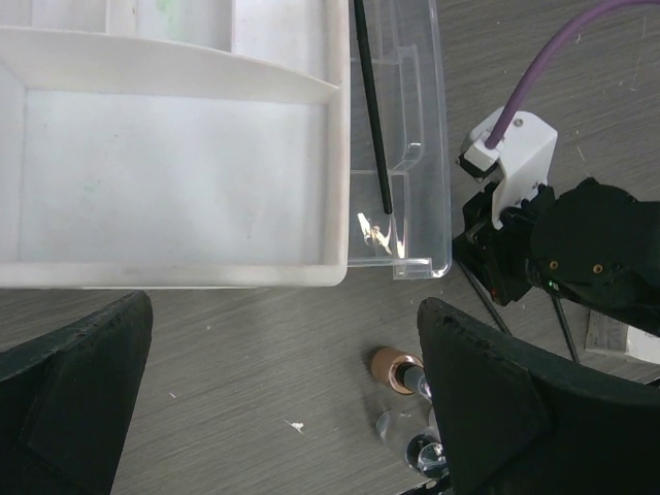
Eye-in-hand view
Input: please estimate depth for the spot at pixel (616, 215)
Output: about 24.4 cm
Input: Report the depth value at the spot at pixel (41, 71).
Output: about 19.3 cm
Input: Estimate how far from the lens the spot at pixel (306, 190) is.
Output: about 23.7 cm
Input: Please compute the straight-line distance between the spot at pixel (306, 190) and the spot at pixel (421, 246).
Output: about 9.1 cm
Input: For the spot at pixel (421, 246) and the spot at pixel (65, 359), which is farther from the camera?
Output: the spot at pixel (421, 246)
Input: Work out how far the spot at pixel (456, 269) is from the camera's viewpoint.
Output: about 48.3 cm
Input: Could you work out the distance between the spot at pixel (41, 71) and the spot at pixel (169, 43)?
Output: about 6.6 cm
